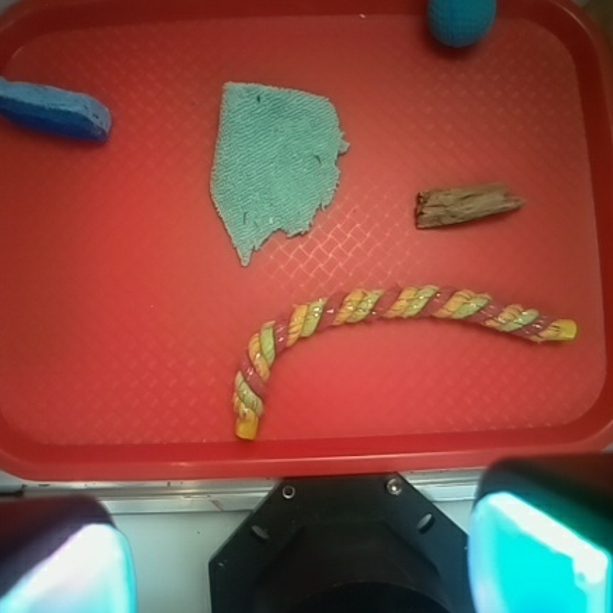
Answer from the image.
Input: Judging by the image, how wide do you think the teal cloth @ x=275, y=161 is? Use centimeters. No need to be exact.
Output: Approx. 7 centimeters
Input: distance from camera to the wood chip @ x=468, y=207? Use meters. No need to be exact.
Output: Approx. 0.27 meters
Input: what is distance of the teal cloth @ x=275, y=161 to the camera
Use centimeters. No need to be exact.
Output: Approx. 27 centimeters
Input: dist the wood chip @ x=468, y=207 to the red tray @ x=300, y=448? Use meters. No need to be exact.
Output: Approx. 0.17 meters
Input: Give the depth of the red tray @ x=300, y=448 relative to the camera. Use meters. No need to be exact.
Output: Approx. 0.26 meters
